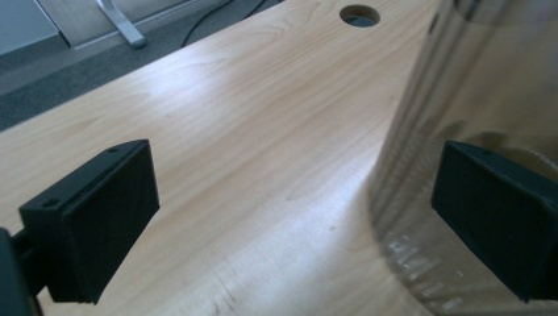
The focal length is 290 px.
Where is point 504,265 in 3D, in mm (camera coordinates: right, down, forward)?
(53, 25, 66)

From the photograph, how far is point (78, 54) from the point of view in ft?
4.30

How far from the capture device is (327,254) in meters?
0.19

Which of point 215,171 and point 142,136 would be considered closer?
point 215,171

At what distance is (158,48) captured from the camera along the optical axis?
133.5 centimetres

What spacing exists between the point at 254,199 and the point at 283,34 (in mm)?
207

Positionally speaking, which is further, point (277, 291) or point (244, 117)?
point (244, 117)

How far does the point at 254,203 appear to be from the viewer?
0.697 feet

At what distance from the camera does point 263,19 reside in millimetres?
345

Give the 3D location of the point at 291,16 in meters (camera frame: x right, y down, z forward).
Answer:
(0.015, -0.173, 0.348)

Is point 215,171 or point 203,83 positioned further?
point 203,83

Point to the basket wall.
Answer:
(475,79)

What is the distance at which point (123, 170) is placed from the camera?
70 mm

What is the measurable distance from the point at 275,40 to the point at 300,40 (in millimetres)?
28

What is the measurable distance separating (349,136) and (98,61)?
4.675 ft

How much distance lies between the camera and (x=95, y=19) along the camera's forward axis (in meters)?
1.46

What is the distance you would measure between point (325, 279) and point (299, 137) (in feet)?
0.38

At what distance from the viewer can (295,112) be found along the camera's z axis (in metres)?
0.26
